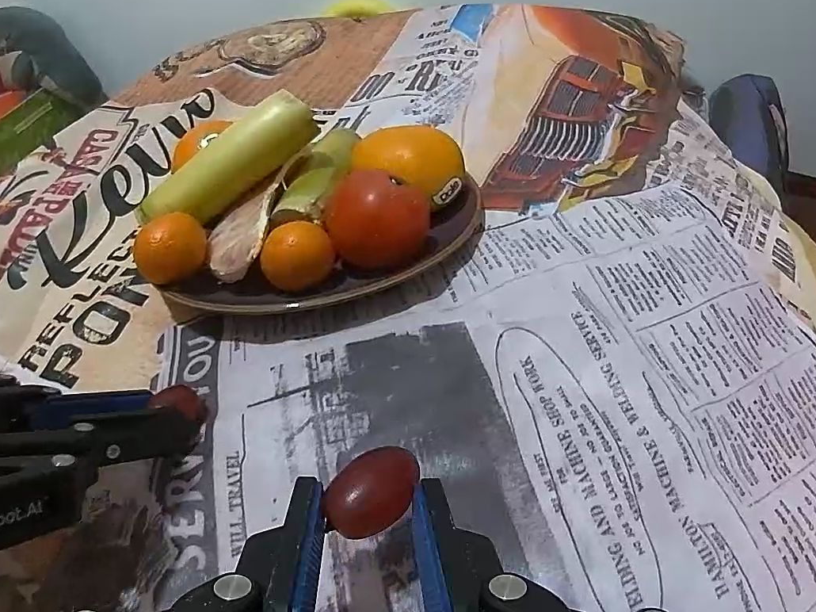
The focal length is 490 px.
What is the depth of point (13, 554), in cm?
16.0
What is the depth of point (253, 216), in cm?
22.7
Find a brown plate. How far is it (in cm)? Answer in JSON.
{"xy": [366, 281], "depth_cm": 22.2}
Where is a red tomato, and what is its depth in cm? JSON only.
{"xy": [375, 217], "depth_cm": 20.7}
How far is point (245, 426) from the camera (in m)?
0.192
